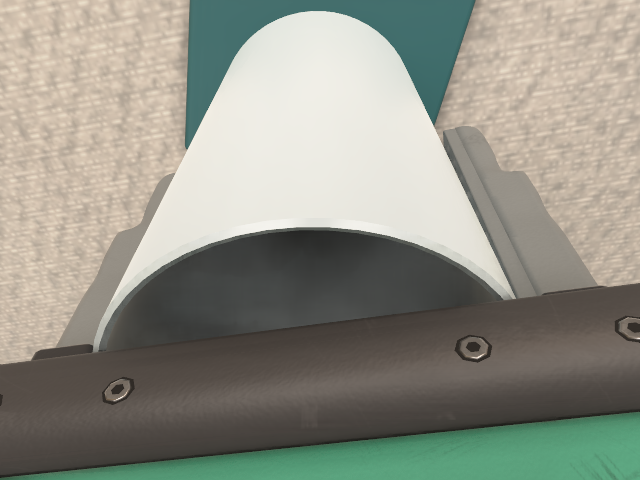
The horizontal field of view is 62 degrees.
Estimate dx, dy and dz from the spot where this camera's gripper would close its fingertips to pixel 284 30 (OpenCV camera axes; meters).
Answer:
(-0.011, -0.044, -0.004)

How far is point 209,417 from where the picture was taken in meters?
0.070

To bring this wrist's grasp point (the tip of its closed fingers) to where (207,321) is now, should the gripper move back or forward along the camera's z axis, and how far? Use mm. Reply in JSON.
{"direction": "back", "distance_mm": 26}

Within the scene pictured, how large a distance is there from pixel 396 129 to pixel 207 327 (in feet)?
0.230

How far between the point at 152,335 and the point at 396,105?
0.073 m

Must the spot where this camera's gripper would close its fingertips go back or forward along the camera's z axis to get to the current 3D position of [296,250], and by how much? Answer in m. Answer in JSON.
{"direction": "forward", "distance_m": 0.019}

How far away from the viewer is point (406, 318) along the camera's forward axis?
78mm

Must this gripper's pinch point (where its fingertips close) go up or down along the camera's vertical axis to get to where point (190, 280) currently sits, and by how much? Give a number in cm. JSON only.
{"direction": "down", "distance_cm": 2.9}

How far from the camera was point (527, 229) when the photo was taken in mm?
109

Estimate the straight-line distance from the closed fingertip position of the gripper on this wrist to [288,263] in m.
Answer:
0.031

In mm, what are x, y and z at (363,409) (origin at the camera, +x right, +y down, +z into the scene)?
(5, 21, 67)

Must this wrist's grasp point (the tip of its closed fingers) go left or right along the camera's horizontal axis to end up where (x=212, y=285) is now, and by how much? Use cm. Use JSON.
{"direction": "left", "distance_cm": 3.0}

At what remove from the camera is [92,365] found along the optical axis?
0.268ft

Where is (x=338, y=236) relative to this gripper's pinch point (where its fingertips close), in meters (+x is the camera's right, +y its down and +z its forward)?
(0.007, 0.018, 0.025)

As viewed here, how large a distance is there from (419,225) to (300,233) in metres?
0.117

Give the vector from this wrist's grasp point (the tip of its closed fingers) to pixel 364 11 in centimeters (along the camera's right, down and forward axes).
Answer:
(2.1, -8.7, 8.1)

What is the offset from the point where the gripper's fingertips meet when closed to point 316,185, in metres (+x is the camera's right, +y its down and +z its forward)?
(0.000, 0.011, -0.085)

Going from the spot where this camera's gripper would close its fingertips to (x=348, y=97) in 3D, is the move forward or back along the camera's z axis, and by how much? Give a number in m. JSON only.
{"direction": "back", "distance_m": 0.053}

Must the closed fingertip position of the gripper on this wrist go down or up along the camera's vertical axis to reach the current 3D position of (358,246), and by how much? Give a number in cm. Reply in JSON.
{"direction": "down", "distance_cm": 2.1}

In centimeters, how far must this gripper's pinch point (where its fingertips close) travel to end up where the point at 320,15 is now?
5.4
